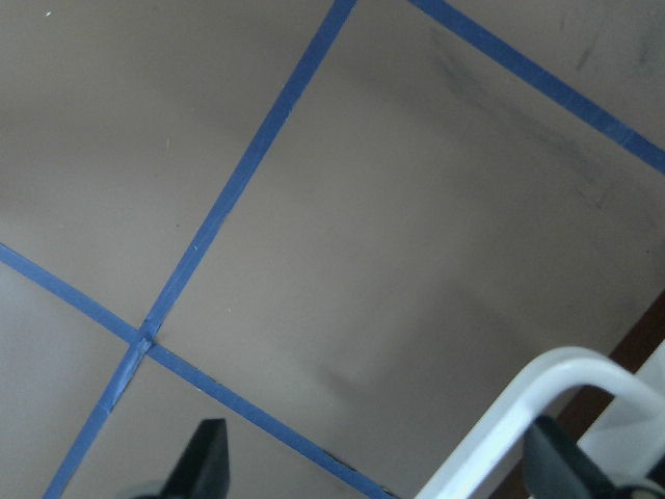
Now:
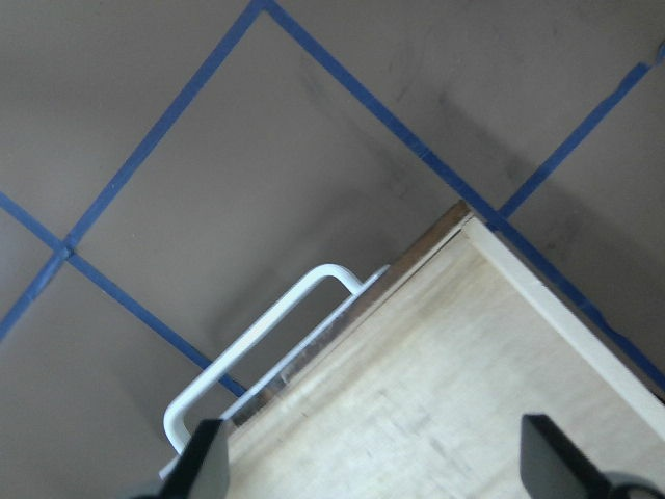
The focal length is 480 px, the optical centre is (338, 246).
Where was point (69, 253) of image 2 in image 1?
[148, 344]
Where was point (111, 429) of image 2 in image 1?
out of view
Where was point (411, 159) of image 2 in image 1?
[608, 149]
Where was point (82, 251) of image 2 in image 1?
[165, 339]
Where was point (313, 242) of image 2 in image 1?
[477, 287]
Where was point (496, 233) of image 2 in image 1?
out of view
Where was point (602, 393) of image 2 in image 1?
out of view
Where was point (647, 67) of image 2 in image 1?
out of view
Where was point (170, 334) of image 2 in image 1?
[293, 437]
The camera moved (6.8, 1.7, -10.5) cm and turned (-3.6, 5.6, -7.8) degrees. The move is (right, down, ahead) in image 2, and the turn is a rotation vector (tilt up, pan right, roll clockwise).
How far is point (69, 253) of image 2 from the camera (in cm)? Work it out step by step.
In image 1: (148, 344)
Lens distortion: small
Without the rotation = (148, 344) rotated by (3.6, -5.6, 7.8) degrees = (83, 286)
Disparity in y = 286 - 253 = 33 px
Pixels from centre = 286 - 246 = 40 px
Depth = (focal length * move down - pixels from centre * move ahead) / disparity = (480 * 1.7 - 40 * (-10.5)) / 33 = (816 - (-420)) / 33 = 1236 / 33 = 37.5 cm
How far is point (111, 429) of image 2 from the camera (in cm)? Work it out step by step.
In image 1: out of view, so can't triangulate
Depth by eye: about 40.9 cm
